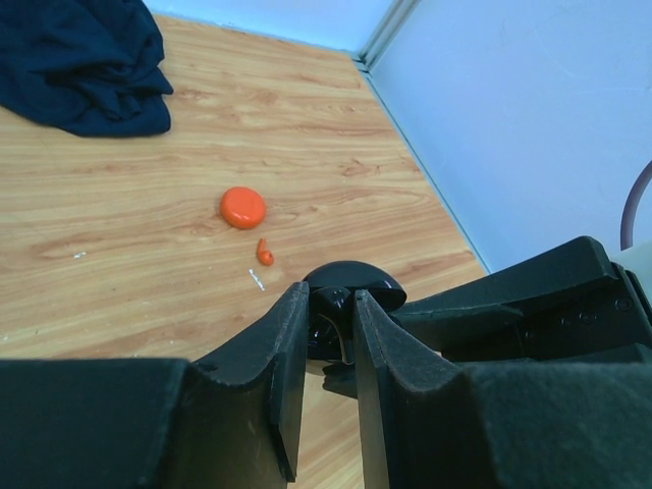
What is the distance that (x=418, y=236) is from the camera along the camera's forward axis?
0.583m

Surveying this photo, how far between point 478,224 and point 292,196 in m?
0.394

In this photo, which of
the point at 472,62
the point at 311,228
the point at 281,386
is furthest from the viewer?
the point at 472,62

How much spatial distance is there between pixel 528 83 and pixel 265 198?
1.522 feet

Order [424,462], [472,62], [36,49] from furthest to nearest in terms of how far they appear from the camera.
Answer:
[472,62] → [36,49] → [424,462]

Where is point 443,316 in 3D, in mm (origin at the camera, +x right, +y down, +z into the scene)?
(49, 30, 176)

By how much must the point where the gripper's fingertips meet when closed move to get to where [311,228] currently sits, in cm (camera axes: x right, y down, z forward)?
(-2.5, -4.2, 33.2)

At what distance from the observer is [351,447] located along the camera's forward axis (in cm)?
36.4

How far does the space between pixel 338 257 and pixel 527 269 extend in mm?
316

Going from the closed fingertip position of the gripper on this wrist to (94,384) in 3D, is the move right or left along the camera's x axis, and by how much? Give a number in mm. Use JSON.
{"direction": "left", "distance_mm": 19}

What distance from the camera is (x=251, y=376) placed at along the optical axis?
0.222ft

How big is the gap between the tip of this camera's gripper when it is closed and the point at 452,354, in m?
0.094

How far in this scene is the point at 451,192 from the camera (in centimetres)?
75.8

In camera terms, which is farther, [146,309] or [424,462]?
[146,309]

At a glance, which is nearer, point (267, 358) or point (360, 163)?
point (267, 358)

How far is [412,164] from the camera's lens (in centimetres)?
68.0

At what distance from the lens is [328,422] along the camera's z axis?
0.365 meters

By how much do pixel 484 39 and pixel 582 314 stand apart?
2.103ft

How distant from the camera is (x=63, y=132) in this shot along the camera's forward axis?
37.8cm

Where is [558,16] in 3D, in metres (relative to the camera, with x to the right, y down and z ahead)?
(0.331, -0.338, 0.574)

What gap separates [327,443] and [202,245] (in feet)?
0.724

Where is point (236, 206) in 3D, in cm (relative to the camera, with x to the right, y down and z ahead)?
(-10.0, -4.4, 41.6)

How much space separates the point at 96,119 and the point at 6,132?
0.240 feet

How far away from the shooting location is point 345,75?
0.722m

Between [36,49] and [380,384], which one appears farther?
[36,49]

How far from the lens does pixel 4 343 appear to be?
274 millimetres

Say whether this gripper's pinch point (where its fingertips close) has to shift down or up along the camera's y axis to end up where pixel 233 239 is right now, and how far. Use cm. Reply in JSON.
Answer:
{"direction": "up", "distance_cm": 2.7}
